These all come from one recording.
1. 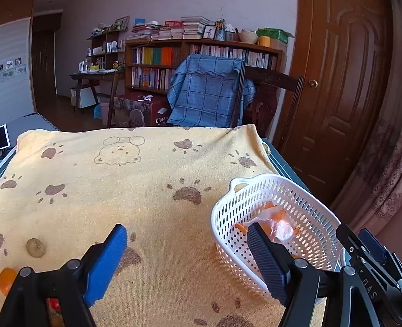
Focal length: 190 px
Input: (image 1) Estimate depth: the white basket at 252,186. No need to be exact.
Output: 24 cm
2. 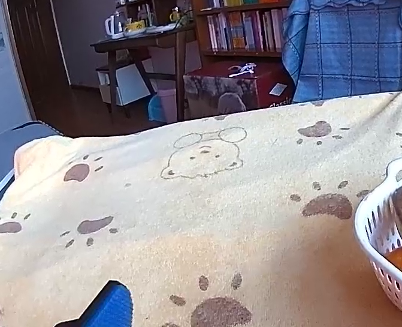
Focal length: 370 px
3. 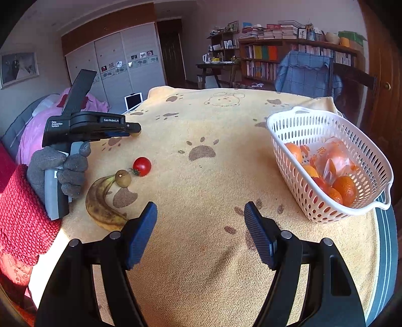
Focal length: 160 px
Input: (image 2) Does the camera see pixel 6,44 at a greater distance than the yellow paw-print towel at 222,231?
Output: yep
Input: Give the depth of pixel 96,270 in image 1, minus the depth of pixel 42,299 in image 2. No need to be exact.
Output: -24 cm
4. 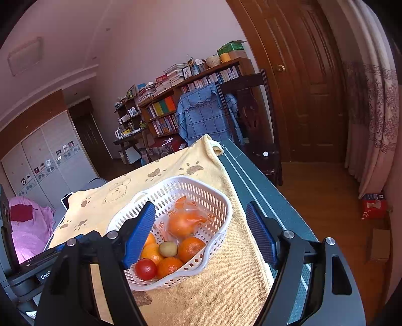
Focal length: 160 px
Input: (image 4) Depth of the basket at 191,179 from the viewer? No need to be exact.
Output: 24 cm
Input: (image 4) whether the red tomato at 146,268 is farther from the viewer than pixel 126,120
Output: nope
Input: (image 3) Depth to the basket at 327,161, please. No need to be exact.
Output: 15 cm
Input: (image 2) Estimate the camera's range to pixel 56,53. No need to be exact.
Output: 519 cm
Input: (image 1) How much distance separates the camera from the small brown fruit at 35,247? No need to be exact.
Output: 15 cm
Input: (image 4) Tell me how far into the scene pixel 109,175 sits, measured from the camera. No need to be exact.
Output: 333 cm
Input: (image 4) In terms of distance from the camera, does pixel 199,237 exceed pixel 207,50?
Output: nope
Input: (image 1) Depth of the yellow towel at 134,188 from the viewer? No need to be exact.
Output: 29 cm
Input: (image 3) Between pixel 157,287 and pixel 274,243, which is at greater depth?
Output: pixel 157,287
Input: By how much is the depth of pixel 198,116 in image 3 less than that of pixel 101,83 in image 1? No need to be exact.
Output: 220 cm
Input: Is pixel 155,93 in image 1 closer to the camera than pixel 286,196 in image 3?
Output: nope
